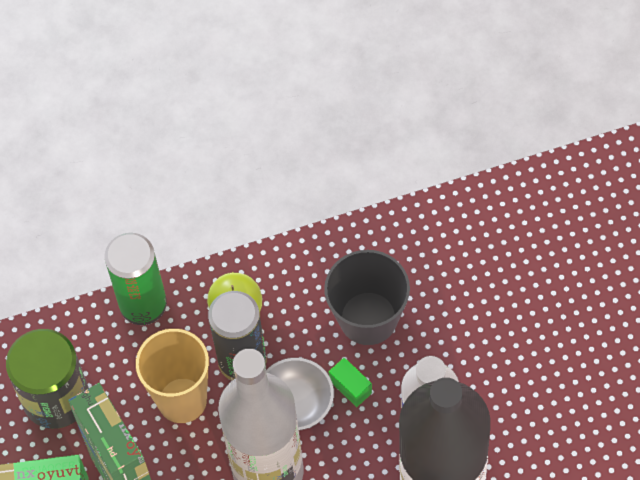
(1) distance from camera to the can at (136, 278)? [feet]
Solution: 7.3 feet.
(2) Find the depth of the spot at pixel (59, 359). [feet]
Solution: Maybe 7.3 feet.
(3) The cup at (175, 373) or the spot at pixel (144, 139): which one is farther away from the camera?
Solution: The spot at pixel (144, 139) sits farther back.
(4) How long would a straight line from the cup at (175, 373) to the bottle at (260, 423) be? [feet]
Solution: approx 0.8 feet
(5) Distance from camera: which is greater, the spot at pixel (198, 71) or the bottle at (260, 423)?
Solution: The spot at pixel (198, 71), it's more distant.
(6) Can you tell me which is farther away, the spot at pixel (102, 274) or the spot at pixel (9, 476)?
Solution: My answer is the spot at pixel (102, 274).
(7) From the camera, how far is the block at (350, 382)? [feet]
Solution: Its depth is about 7.5 feet.
